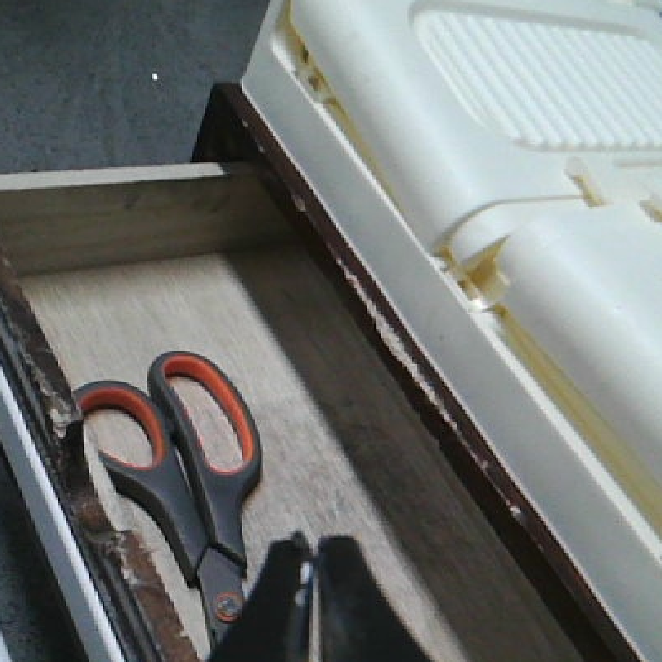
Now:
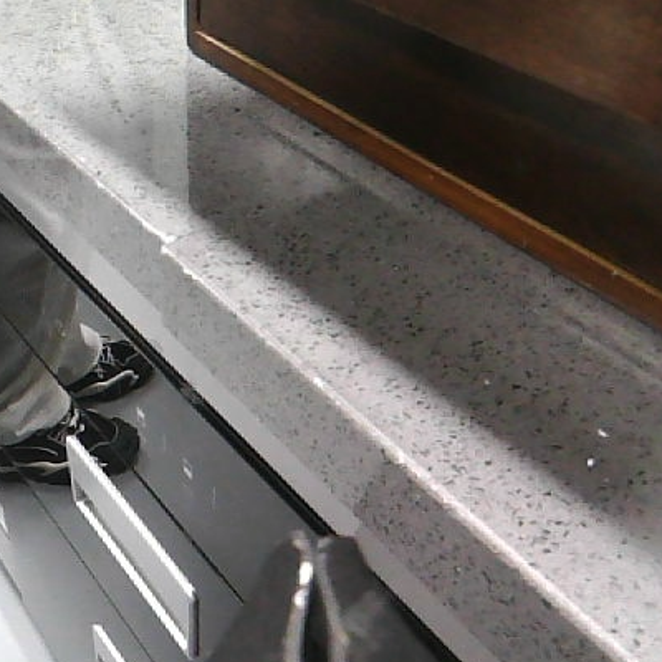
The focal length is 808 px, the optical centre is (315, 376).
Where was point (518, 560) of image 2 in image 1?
out of view
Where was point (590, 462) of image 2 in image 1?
out of view
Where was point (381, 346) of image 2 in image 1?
out of view
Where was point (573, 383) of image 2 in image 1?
out of view
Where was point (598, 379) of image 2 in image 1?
out of view
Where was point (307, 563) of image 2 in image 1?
on the gripper
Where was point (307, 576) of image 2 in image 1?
on the gripper
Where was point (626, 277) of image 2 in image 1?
out of view
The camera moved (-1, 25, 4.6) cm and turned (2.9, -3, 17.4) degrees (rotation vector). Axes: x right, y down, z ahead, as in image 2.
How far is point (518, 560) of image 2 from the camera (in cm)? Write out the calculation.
In image 1: out of view, so can't triangulate
Estimated depth ≈ 21.7 cm
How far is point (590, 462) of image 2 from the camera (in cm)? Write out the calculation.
In image 1: out of view, so can't triangulate
Estimated depth ≈ 24.6 cm
